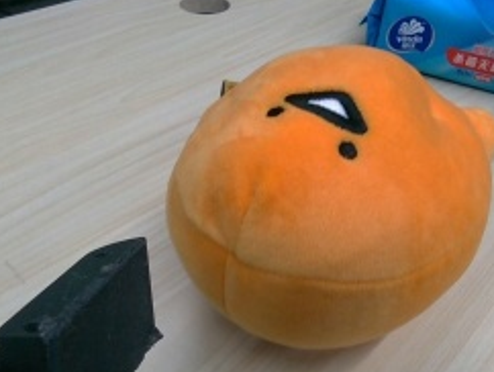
The orange plush toy has a width of 10 cm.
